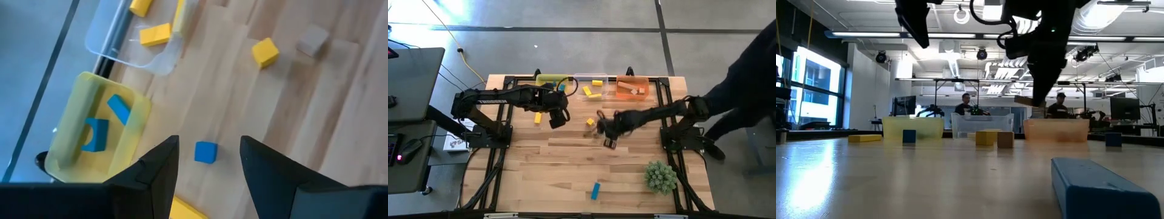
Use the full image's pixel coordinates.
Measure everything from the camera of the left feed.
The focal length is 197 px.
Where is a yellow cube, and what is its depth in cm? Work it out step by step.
Pixel: (265, 52)
Edge pixels: (258, 42), (271, 63)
Size in the image = √((271 - 258)² + (63 - 42)²) = 25 px
Actual size ≈ 3.9 cm
Distance = focal length × actual size / size in the image = 197 × 3.9 / 25 = 30.7 cm
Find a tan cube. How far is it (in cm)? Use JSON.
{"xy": [312, 40], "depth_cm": 27.9}
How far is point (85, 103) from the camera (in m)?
0.366
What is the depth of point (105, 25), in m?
0.356
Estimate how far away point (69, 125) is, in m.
0.352
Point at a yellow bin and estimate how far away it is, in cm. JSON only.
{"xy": [91, 131], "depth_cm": 39.2}
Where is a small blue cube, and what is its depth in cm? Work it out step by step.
Pixel: (205, 152)
Edge pixels: (195, 150), (216, 154)
Size in the image = √((216 - 195)² + (154 - 150)²) = 21 px
Actual size ≈ 3.4 cm
Distance = focal length × actual size / size in the image = 197 × 3.4 / 21 = 31.9 cm
